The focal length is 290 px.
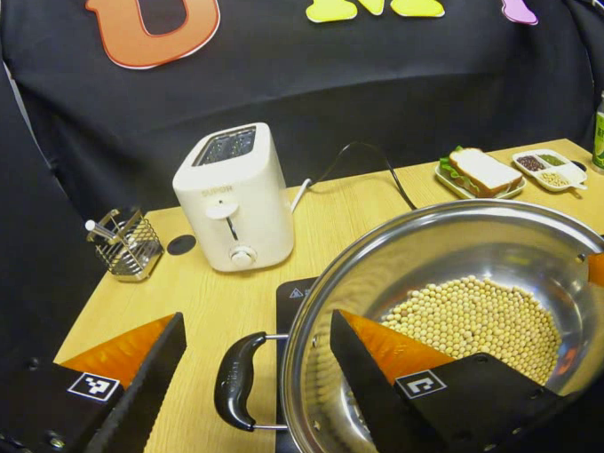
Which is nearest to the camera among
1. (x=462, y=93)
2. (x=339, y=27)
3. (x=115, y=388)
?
(x=115, y=388)

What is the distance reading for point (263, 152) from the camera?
300mm

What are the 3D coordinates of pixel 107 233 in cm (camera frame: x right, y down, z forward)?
(-23.3, 1.5, 28.4)

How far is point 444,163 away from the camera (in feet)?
1.514

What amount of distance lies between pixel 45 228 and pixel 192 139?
0.409 metres

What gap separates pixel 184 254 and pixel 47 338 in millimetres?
470

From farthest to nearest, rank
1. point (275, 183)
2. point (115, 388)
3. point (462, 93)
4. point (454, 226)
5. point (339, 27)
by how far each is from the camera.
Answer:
point (462, 93), point (339, 27), point (275, 183), point (454, 226), point (115, 388)

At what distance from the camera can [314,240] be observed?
1.305 feet

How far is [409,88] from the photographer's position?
0.505 m

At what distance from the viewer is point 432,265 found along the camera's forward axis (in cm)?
23.0

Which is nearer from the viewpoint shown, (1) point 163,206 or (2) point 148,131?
(2) point 148,131

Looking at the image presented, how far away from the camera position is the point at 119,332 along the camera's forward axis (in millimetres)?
270

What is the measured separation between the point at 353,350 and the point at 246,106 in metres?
0.513

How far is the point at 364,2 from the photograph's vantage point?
39.6 centimetres

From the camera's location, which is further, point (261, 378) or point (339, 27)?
point (339, 27)

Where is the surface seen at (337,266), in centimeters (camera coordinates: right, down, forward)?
(2.4, 3.1, 18.9)

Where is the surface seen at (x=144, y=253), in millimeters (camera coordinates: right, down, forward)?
(-216, 48, 350)

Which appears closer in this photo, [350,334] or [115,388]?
[115,388]

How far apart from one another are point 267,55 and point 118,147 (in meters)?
0.378

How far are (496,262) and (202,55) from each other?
58.1 cm

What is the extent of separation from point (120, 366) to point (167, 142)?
531 mm

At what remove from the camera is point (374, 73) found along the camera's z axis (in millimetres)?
484

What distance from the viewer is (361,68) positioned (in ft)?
1.567
